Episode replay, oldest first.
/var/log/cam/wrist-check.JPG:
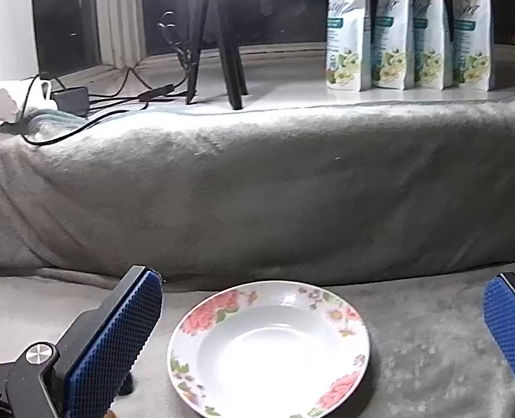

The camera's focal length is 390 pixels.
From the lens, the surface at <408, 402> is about 0.280 meters away.
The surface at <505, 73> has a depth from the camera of 0.595 meters.
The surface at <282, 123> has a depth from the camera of 0.373 meters.
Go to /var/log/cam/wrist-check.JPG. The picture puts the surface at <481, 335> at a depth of 0.322 meters.
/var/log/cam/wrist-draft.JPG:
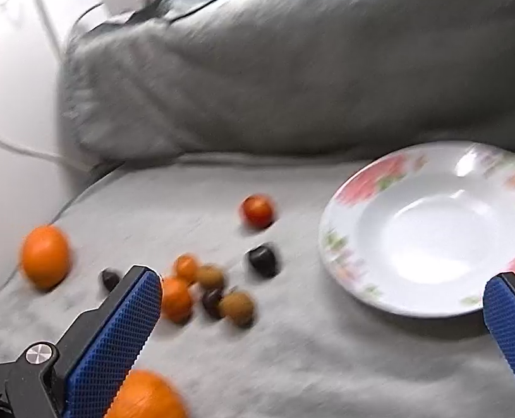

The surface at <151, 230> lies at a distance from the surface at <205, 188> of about 0.082 meters.
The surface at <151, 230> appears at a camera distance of 0.432 meters.
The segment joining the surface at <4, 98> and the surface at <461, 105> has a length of 0.570 meters.
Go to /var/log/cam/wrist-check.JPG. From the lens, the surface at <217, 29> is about 0.438 meters away.
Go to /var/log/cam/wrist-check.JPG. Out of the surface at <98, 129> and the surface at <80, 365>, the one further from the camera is the surface at <98, 129>.
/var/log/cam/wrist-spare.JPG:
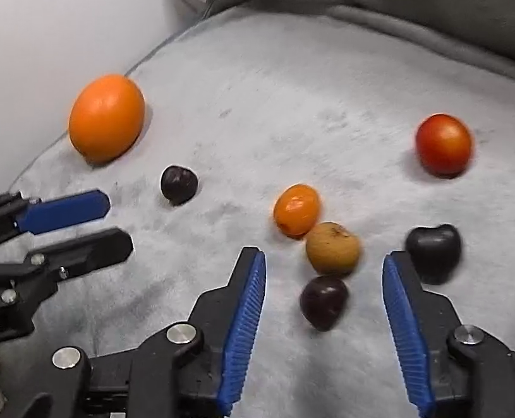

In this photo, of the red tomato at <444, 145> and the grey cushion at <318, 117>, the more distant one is the grey cushion.
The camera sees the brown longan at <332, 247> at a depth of 0.177 meters.
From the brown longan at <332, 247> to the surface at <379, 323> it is 0.042 meters.
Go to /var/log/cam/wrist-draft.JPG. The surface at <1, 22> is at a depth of 0.420 meters.
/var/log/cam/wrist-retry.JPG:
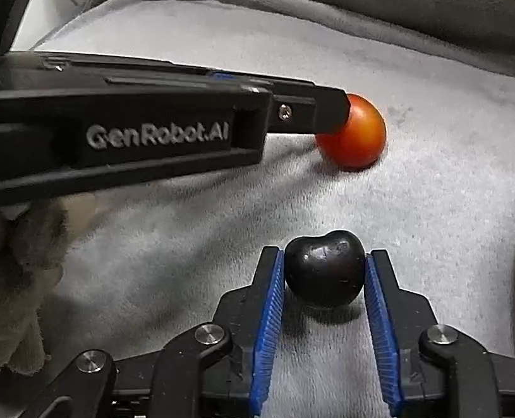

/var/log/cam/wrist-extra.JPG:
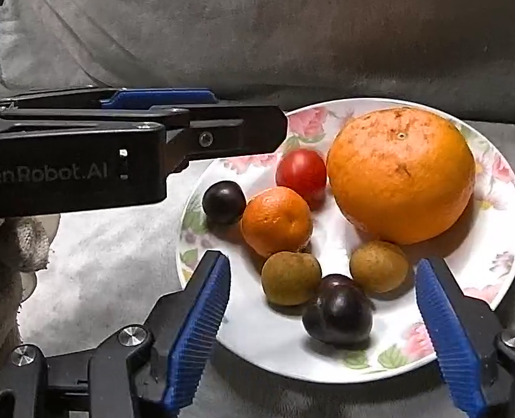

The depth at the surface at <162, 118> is 0.111 meters.
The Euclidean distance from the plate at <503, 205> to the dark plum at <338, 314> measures 0.099 meters.
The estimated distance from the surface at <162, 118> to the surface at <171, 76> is 0.257 meters.
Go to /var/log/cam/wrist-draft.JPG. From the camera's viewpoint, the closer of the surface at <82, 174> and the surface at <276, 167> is the surface at <276, 167>.
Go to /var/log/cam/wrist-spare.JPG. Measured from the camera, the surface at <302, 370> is 0.166 meters away.
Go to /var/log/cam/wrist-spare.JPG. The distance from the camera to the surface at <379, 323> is 0.165 meters.
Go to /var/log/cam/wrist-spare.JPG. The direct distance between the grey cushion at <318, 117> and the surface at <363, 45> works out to 0.086 meters.
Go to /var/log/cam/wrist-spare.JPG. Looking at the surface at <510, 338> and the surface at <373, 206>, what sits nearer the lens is the surface at <510, 338>.
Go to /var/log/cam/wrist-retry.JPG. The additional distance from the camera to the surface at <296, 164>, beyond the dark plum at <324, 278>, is 0.057 meters.
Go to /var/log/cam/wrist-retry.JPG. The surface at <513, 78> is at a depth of 0.179 meters.
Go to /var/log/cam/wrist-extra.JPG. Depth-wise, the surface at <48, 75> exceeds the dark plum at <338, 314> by 0.283 meters.
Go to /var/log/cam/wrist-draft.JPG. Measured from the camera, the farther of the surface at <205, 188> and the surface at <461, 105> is the surface at <205, 188>.
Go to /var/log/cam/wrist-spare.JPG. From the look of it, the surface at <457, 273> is 0.162 meters from the camera.
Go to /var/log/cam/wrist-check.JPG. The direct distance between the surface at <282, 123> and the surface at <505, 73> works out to 0.522 meters.
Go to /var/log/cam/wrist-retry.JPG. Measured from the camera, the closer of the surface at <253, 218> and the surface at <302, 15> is the surface at <253, 218>.
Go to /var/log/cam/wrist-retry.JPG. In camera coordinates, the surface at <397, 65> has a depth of 0.203 meters.
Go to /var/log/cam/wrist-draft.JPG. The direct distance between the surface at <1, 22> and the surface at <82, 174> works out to 0.272 meters.
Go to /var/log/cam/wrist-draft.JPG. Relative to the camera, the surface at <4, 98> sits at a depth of 0.451 meters.
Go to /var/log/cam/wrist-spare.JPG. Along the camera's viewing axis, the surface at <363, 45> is 0.283 meters out.
